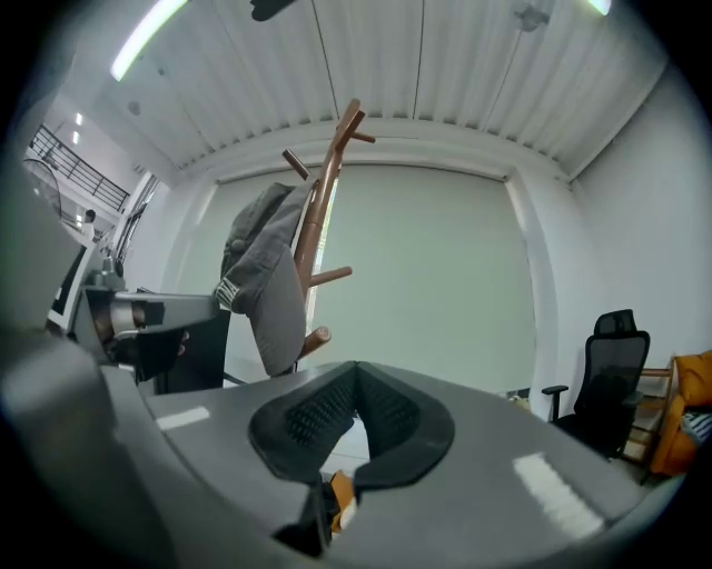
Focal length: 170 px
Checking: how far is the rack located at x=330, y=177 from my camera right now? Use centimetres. roughly 27.8 cm
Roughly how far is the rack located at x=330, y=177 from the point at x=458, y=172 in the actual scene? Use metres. roughly 1.590 m
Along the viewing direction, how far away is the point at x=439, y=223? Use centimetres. roughly 115.9 cm
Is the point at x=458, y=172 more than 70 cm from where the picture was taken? yes
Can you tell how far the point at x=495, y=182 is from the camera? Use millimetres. roughly 1188 mm
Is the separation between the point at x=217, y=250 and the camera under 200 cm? yes
